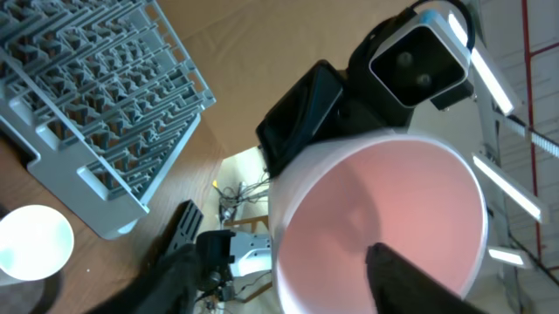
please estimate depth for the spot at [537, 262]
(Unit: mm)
~4167 millimeters
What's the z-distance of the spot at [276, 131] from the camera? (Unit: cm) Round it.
~18 centimeters
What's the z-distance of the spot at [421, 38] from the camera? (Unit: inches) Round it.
~6 inches
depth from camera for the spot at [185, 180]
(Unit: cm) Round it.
~74 centimeters
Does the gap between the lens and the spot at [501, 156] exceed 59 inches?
Yes
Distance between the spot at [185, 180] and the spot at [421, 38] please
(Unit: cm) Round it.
~68 centimeters
